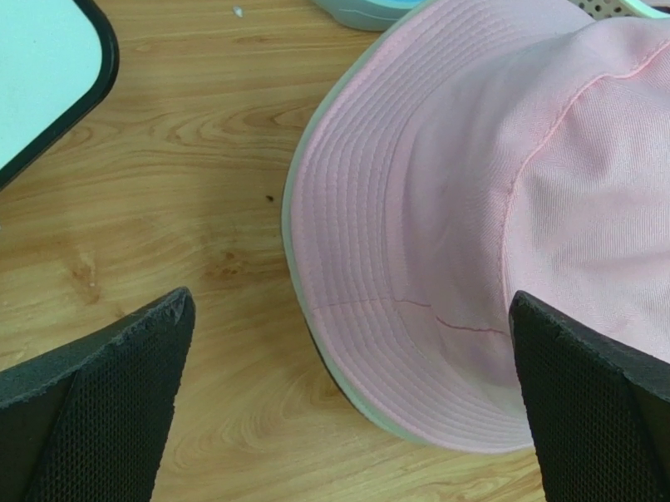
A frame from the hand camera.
To bring the tool in line with the pink hat seen at (606, 164), nudge it right.
Along the gripper's pointing direction, the pink brim lies ahead of the fingertips by 5.4 inches.
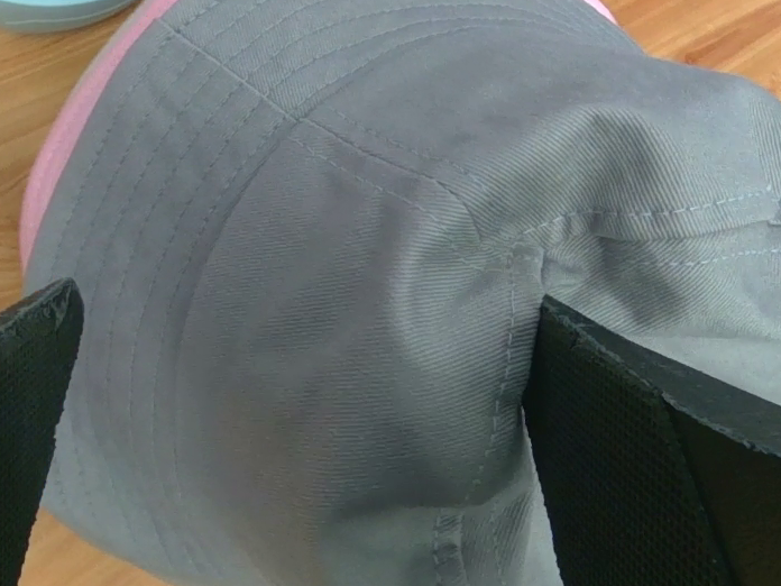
To bring the tool in line with the grey hat, nudge it right.
Along the gripper's pointing direction, the grey hat lies ahead of the fingertips by 0.7 inches.
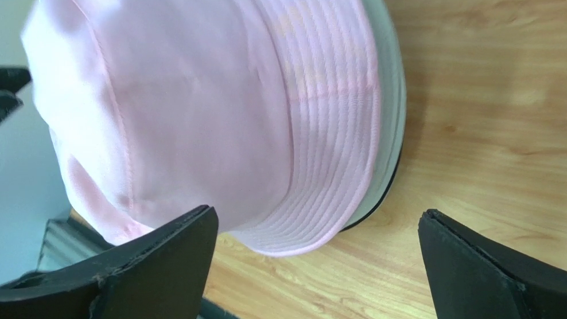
To bring the tool in line with the pink hat, nudge it left.
Along the gripper's pointing direction, the pink hat lies ahead of the fingertips by 3.1 inches.
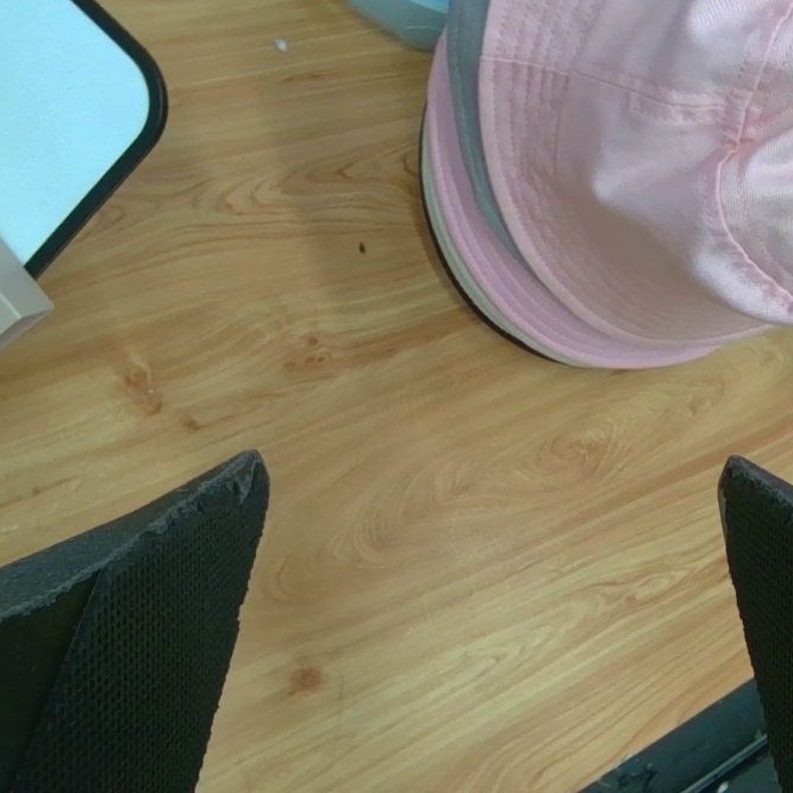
To bring the tool in line with the pink brim, nudge it right.
Along the gripper's pointing direction, the pink brim lies ahead of the fingertips by 7.9 inches.
